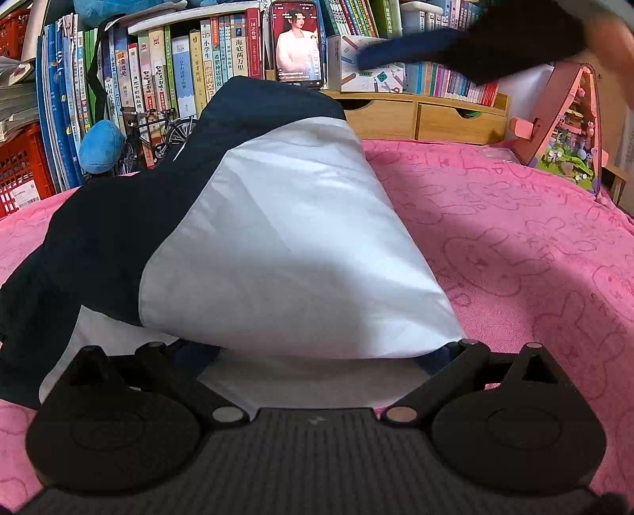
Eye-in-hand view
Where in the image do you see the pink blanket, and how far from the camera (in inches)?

column 535, row 258, 8.5in

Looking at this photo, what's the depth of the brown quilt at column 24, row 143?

I can't find the brown quilt in this picture.

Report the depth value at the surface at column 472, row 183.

about 13.2in

